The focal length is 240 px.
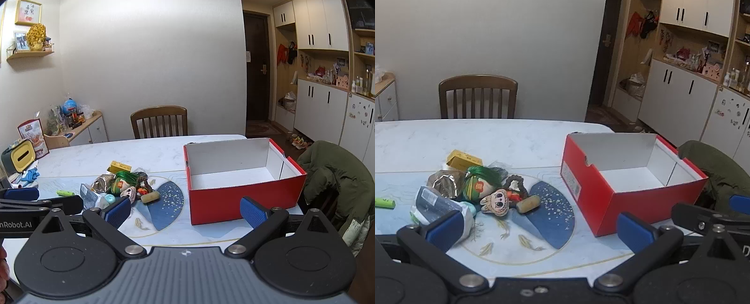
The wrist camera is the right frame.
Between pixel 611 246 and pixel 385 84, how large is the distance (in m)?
1.289

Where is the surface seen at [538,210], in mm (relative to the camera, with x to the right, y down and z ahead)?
(-46, 115, 454)

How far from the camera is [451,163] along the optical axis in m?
0.469

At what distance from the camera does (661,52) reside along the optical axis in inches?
98.53

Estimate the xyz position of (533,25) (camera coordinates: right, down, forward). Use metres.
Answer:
(-0.158, -0.754, 1.252)

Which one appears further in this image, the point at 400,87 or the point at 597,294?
the point at 400,87

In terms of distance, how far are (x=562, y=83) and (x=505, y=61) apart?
40.4cm

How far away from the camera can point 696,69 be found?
7.045 feet

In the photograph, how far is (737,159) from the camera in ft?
5.245

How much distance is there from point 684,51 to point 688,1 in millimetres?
647

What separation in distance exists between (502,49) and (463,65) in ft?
0.802

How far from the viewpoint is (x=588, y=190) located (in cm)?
44.1

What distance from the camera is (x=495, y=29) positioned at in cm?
118.9

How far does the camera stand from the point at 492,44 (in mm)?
1224

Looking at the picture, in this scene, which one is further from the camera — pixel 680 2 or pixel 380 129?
pixel 680 2

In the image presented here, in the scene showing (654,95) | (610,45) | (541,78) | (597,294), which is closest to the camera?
(597,294)

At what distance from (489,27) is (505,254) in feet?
4.089

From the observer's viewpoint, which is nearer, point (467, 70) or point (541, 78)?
point (467, 70)

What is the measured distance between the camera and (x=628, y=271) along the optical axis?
64 mm

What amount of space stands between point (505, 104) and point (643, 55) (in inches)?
89.10

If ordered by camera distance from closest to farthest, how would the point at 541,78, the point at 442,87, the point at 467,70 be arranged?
the point at 442,87
the point at 467,70
the point at 541,78

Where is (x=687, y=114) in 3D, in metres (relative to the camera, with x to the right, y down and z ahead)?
(1.262, -0.387, 2.123)

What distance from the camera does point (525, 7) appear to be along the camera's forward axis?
1.177 metres
